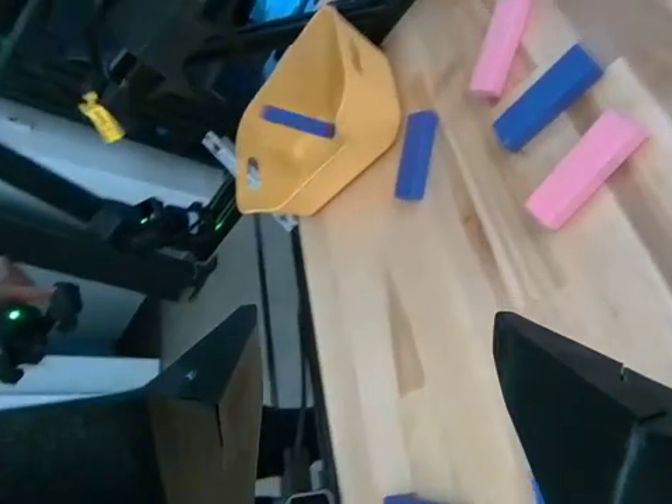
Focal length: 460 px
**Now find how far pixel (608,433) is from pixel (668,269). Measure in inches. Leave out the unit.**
8.6

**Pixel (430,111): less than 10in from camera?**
no

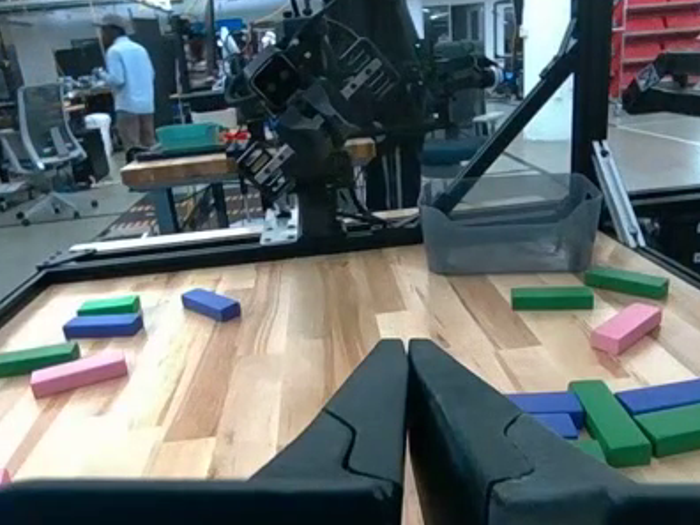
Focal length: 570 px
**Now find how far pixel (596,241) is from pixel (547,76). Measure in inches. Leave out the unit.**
8.4

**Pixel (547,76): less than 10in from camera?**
no

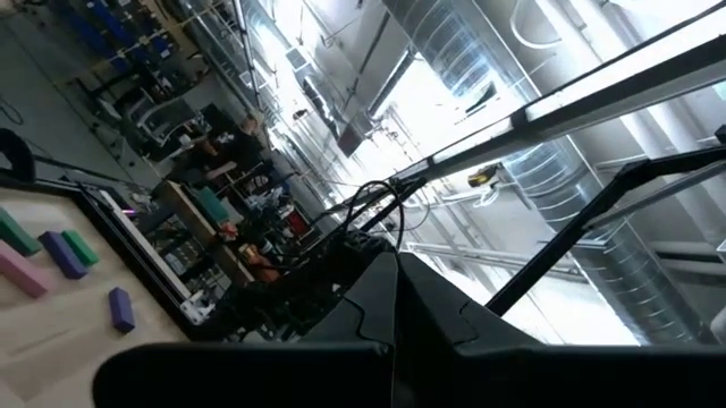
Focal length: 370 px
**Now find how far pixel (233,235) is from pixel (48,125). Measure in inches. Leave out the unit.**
102.8

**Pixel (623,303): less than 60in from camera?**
no

